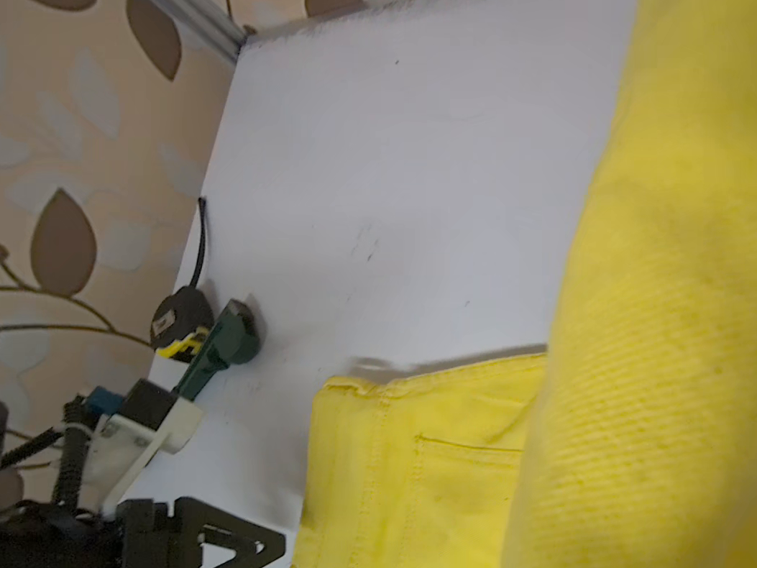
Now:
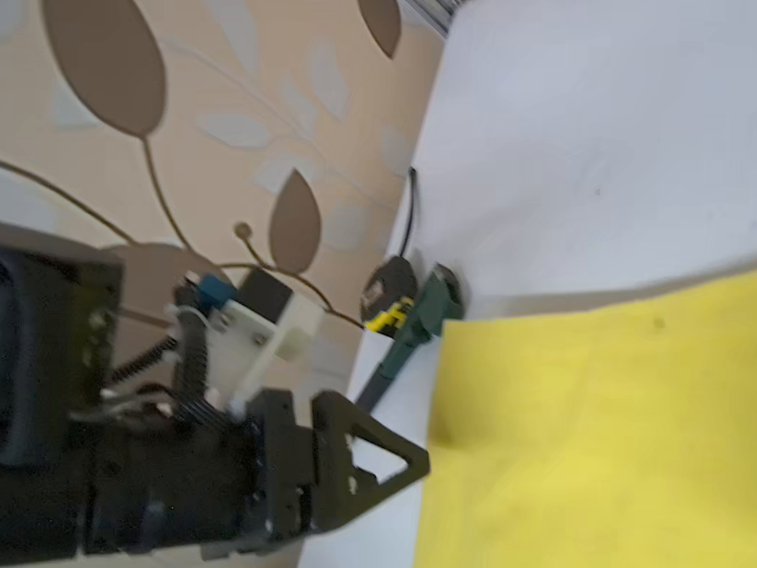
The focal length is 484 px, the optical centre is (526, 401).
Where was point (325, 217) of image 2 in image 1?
[100, 237]
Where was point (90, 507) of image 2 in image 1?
moved
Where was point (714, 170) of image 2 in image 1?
[440, 261]
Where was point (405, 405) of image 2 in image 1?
[206, 433]
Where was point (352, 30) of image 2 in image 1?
[123, 51]
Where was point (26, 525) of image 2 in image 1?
moved
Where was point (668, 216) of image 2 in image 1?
[412, 289]
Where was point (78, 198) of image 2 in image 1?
out of view
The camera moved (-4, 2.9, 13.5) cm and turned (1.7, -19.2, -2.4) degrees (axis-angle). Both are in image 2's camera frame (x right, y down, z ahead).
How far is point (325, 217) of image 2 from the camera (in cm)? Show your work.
In image 1: (100, 237)
Lens distortion: small, but non-square pixels can throw off triangulation
Estimated depth ~ 60.8 cm
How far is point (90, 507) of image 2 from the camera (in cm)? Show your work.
In image 1: it moved, so can't triangulate
Estimated depth ~ 19.8 cm
